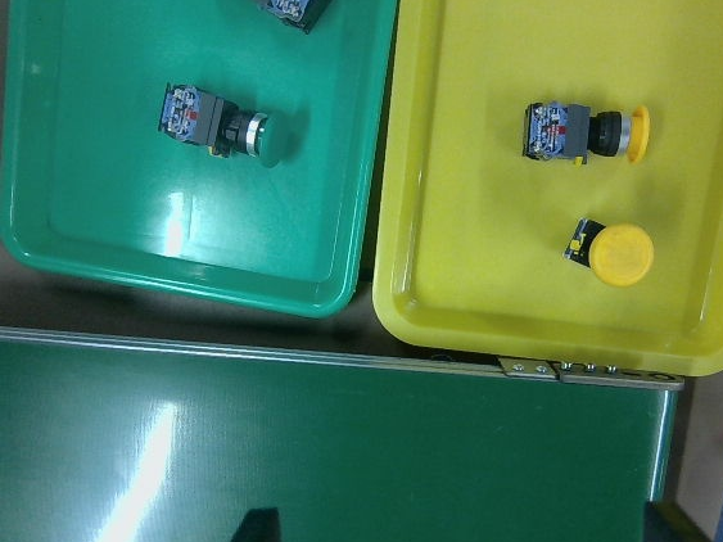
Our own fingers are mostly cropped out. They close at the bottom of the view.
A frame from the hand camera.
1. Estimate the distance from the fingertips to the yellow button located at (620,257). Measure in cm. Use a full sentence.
The separation between the fingertips and the yellow button located at (620,257) measures 24.2 centimetres.
